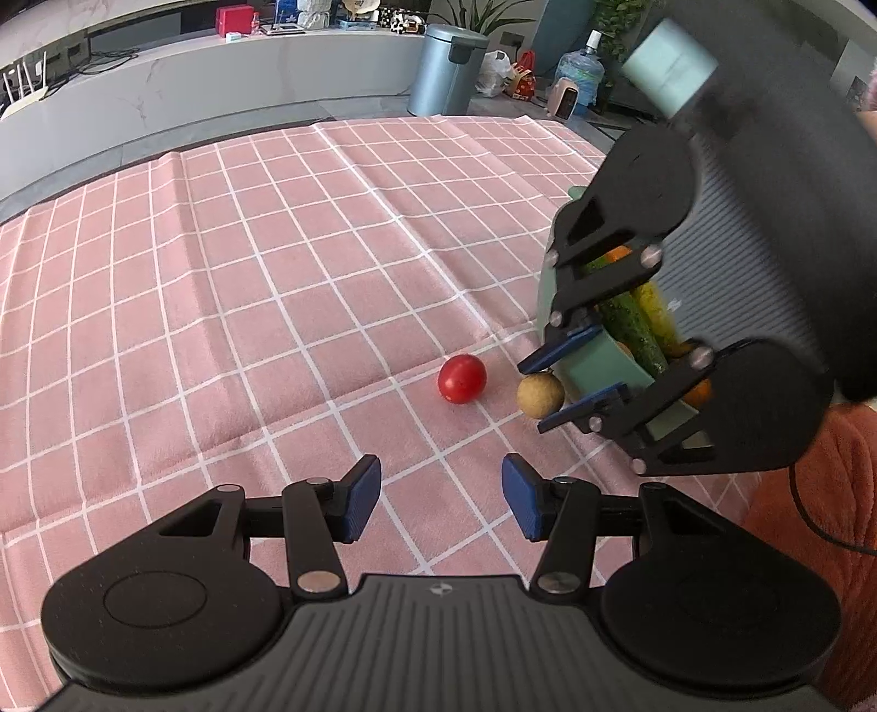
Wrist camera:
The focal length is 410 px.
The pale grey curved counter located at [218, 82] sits 103cm from the camera.
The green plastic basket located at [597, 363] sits 19cm from the camera.
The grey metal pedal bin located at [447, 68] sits 121cm from the camera.
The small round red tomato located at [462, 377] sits 22cm from the camera.
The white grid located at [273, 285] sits 25cm from the camera.
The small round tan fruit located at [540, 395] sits 20cm from the camera.
